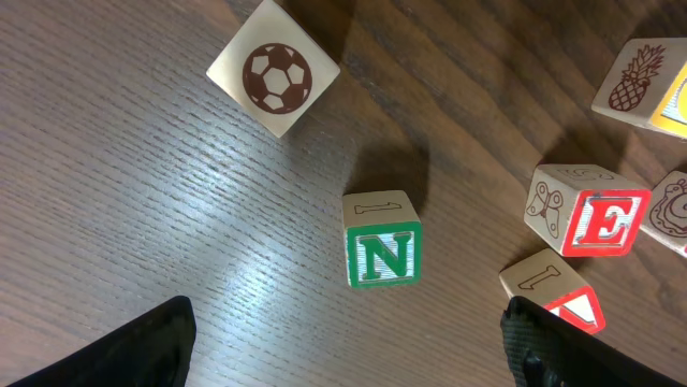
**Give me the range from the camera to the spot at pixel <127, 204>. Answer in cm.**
Around 15.5 cm

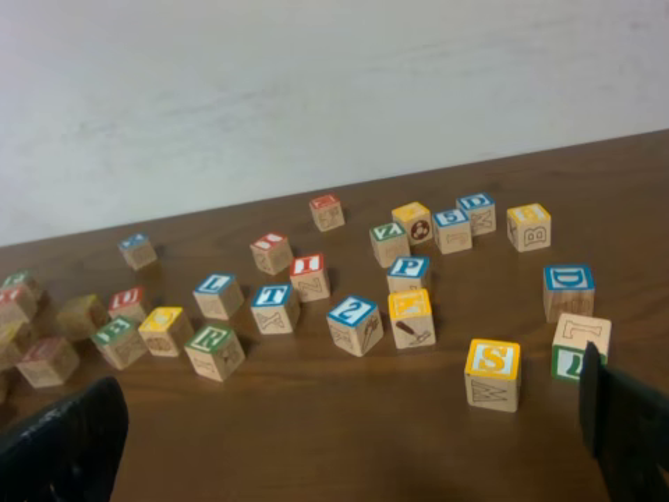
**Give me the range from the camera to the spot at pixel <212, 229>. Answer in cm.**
Around 60.5 cm

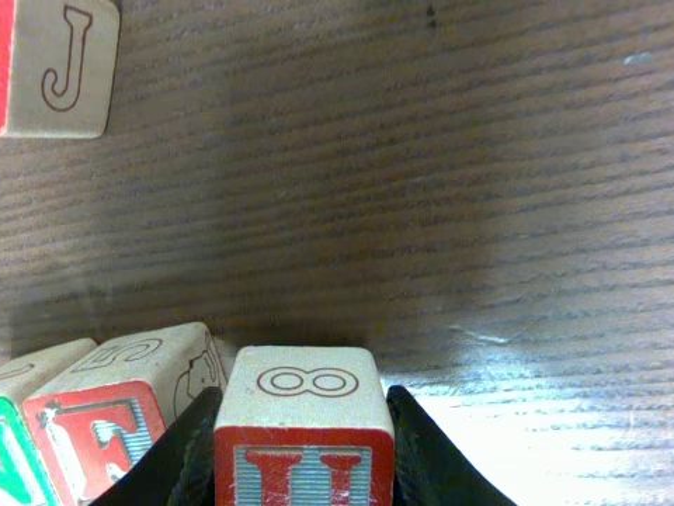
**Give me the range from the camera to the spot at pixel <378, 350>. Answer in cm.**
Around 10.9 cm

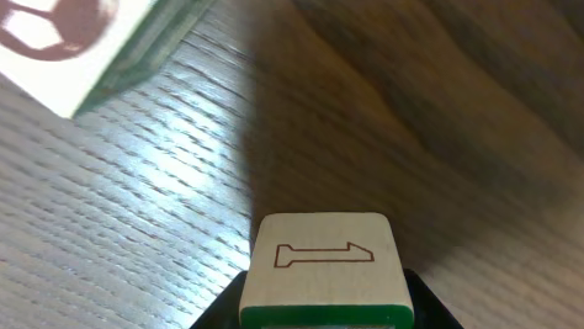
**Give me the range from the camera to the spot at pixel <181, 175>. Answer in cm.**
Around 9.3 cm

